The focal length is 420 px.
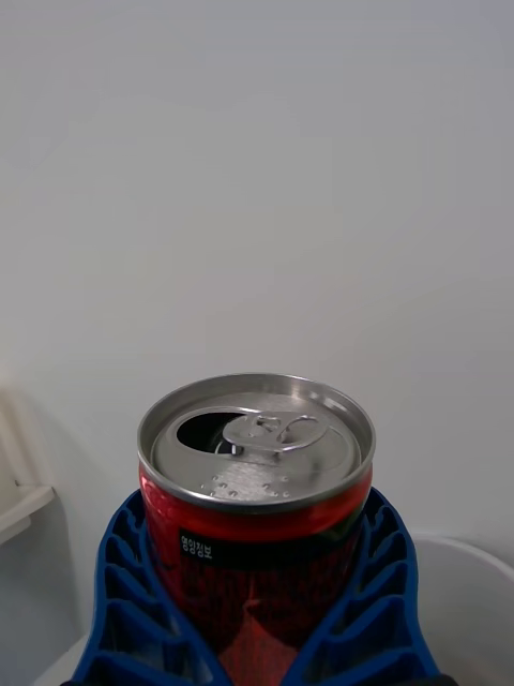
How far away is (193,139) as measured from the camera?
355 millimetres

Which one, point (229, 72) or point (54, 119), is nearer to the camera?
point (229, 72)

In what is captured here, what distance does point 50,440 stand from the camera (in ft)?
2.276

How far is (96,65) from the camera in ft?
1.300

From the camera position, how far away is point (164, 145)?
37.5 cm

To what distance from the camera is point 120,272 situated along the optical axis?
1.510ft

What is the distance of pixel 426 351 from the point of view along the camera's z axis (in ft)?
0.925

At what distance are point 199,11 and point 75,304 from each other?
0.348 m

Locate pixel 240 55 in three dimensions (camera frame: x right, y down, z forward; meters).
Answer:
(-0.011, -0.215, 0.310)

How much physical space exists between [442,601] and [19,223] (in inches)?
24.43

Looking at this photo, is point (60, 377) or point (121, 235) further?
point (60, 377)

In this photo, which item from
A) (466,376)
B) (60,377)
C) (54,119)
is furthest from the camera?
(60,377)

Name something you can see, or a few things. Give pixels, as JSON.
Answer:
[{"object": "can", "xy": [255, 505]}]

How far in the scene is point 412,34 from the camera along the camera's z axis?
24.3 centimetres

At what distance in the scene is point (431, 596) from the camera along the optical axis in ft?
1.065

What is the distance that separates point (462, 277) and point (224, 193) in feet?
0.639

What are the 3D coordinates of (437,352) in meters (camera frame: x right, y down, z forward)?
(0.121, 0.005, 0.278)

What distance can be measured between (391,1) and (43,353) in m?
0.581
